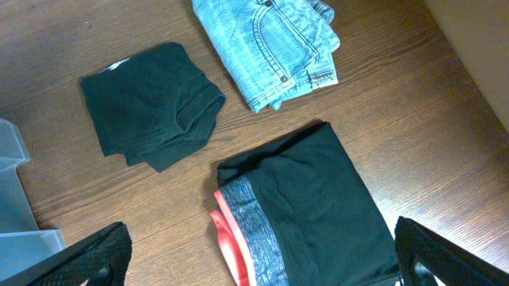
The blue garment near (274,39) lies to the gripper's right.
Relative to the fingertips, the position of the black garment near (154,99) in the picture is higher.
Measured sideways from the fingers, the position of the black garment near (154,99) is 13 cm left.
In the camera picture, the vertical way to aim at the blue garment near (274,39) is up.
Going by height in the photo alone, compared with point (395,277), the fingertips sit higher.
